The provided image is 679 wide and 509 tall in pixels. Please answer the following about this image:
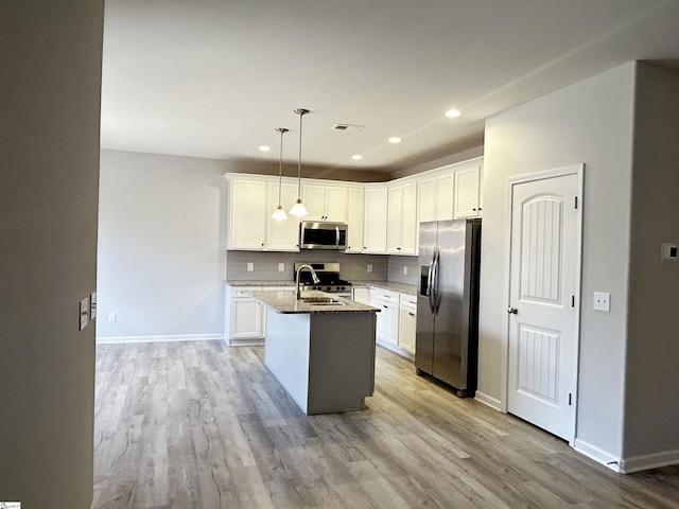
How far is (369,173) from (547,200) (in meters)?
4.47

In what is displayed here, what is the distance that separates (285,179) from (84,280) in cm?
492

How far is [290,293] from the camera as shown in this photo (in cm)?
513

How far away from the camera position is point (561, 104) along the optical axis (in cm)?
357

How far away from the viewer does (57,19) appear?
4.73 feet

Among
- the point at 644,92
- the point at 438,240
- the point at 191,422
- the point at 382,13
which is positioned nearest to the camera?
the point at 382,13

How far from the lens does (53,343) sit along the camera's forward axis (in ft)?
5.01

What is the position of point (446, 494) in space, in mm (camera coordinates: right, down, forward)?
(612, 1379, 2678)

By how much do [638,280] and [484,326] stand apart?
149 cm

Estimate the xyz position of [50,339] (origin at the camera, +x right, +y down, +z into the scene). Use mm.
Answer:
(-920, 272, 1485)

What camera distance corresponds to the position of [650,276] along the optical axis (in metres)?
3.12

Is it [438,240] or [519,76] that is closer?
[519,76]

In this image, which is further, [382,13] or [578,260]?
[578,260]

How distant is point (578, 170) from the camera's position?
11.2ft

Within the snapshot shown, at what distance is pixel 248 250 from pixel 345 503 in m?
4.77

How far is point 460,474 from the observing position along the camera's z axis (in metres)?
2.92

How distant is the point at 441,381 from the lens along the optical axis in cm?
481

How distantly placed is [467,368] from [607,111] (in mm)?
2496

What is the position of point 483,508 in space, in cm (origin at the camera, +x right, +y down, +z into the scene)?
(78, 138, 254)

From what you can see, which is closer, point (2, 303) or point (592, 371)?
point (2, 303)

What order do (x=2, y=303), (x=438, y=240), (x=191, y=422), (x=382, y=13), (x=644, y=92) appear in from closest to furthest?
(x=2, y=303), (x=382, y=13), (x=644, y=92), (x=191, y=422), (x=438, y=240)

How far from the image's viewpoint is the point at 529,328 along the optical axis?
3838 mm

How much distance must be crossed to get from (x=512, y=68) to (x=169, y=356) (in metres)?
4.87
